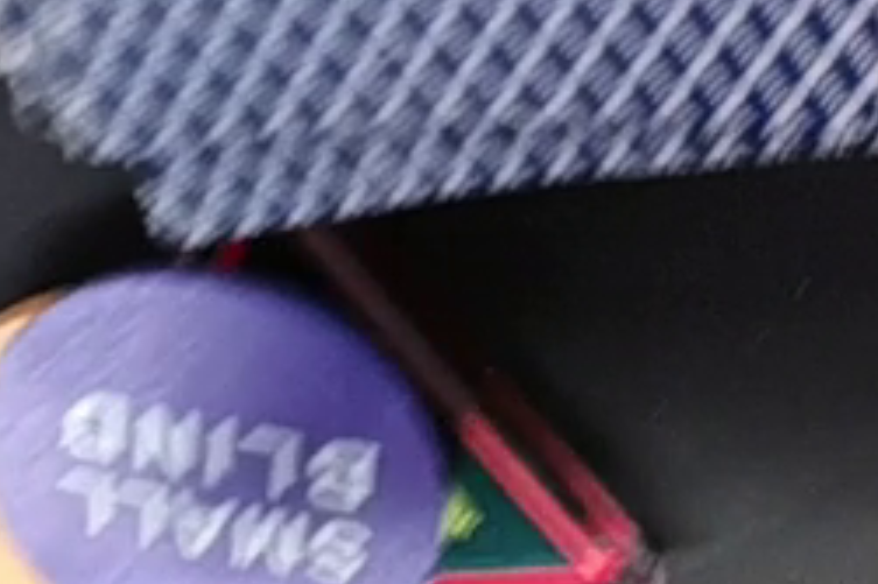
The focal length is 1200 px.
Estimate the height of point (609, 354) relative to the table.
Its height is 0.000m.

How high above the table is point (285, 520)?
It's 0.017m up.

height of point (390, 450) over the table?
Its height is 0.016m.

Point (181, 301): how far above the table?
It's 0.017m up.

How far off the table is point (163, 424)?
It's 0.017m up.

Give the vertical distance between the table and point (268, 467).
Its height is 0.017m.

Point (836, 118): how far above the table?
Its height is 0.025m.

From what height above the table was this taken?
It's 0.106m up.

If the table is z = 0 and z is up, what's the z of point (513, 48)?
Its height is 0.023m.

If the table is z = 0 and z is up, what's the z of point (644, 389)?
Its height is 0.000m.

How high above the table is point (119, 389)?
Its height is 0.017m.

